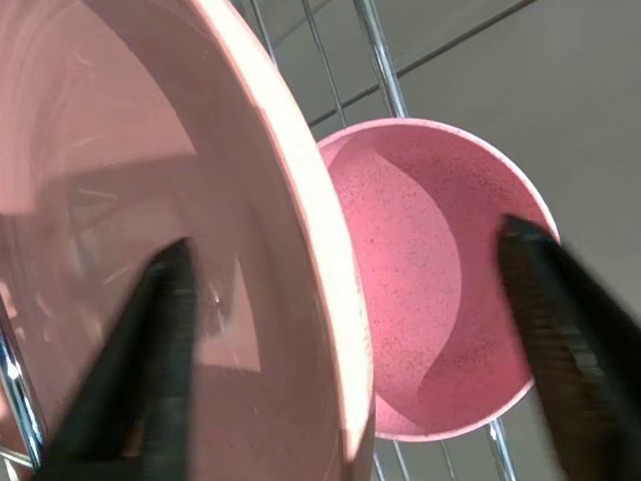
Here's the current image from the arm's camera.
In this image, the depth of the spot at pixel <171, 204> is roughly 17 centimetres.
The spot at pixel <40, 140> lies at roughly 19 centimetres from the camera.
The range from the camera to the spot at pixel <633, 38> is 31 centimetres.
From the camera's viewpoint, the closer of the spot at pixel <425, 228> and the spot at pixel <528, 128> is the spot at pixel <425, 228>.
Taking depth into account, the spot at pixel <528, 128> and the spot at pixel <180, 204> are 25 centimetres apart.
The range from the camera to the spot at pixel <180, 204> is 16 centimetres.
